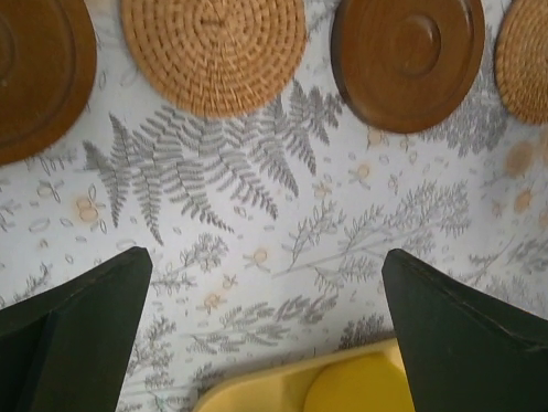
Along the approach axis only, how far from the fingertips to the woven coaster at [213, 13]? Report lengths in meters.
about 0.133 m
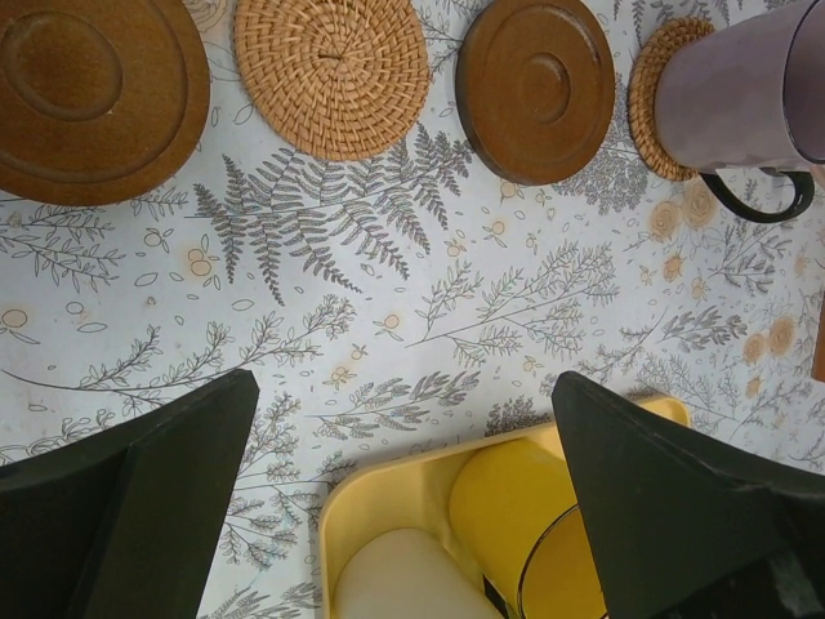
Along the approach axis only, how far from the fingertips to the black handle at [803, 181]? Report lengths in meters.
about 0.167 m
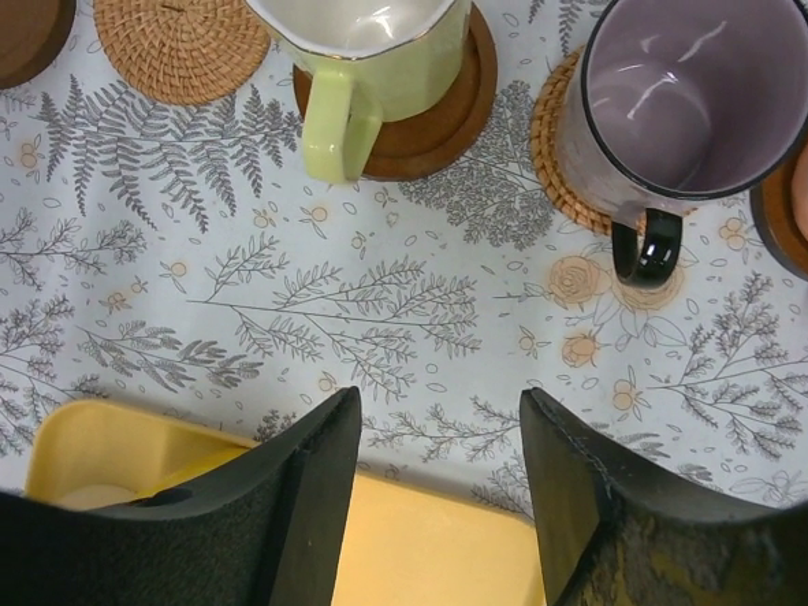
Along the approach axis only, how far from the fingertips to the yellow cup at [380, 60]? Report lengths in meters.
about 0.106 m
